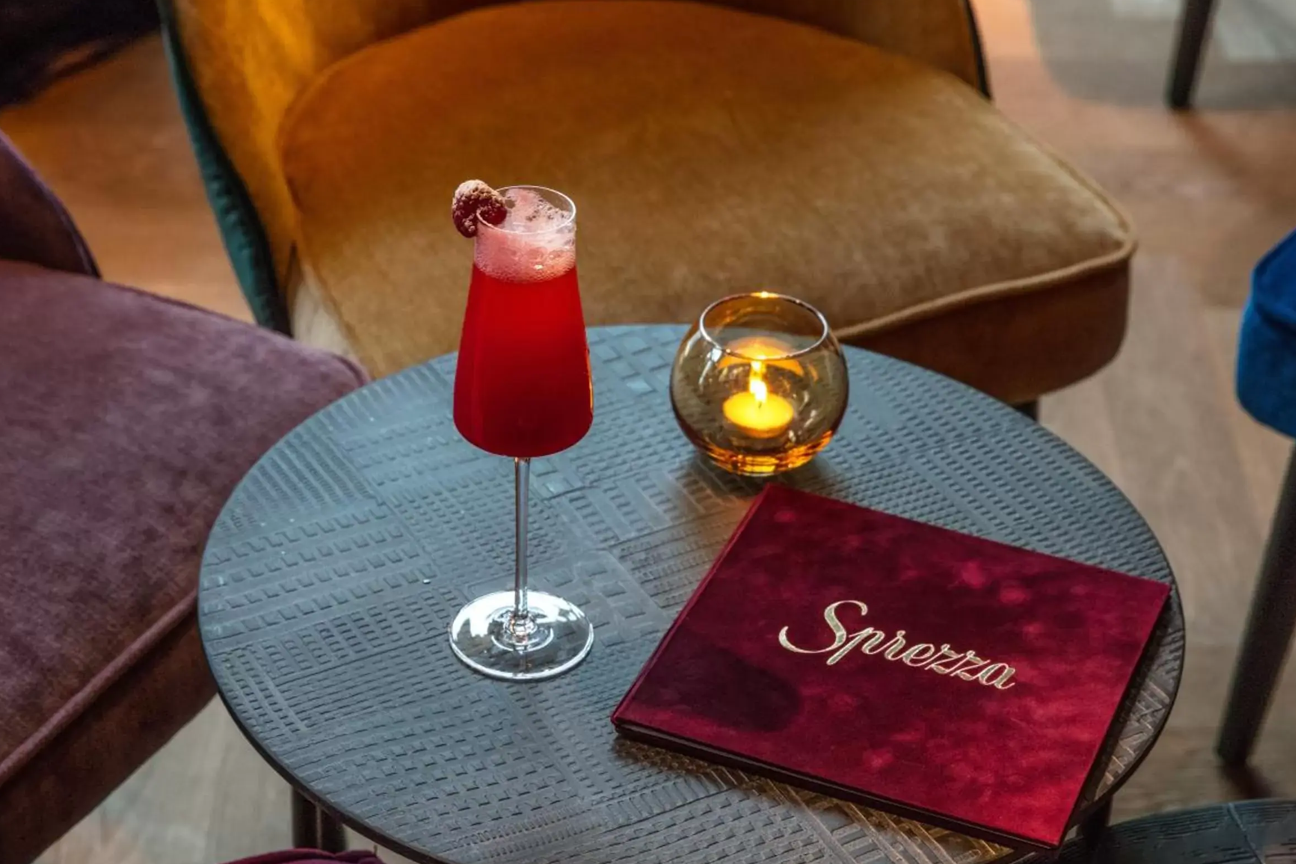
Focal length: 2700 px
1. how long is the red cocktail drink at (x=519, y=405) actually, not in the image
0.20 meters
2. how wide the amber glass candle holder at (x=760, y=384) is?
0.08 meters
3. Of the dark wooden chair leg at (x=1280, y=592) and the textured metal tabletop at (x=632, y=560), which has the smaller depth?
the textured metal tabletop
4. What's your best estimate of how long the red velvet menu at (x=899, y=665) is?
0.20 meters
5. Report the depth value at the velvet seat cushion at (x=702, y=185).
1.58 meters
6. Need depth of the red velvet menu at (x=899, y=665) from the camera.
1.14 meters
